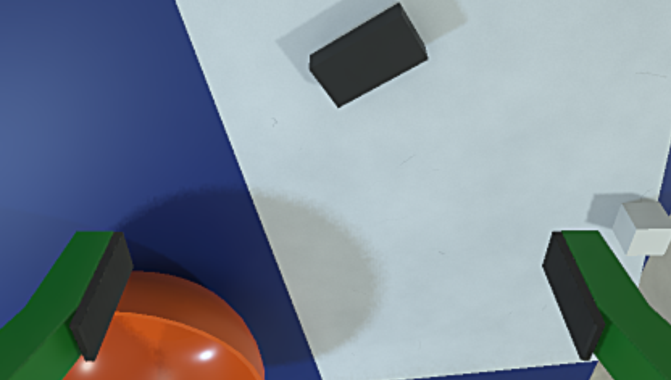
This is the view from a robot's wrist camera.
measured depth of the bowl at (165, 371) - 37.3 cm
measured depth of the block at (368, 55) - 22.2 cm
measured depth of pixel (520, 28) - 22.7 cm
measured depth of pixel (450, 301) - 34.4 cm
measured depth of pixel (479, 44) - 23.2 cm
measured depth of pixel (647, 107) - 25.1 cm
